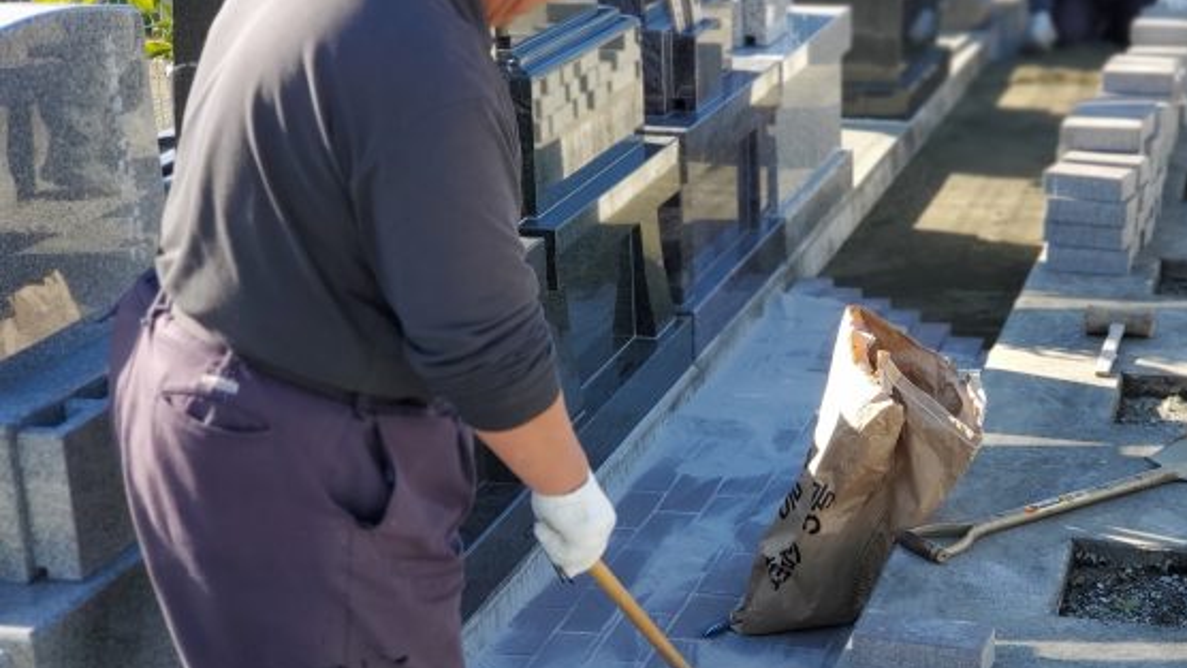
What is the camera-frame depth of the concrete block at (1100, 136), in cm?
765.6
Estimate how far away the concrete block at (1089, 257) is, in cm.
743.8
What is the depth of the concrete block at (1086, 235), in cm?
739.1
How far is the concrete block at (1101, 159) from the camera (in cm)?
755.5
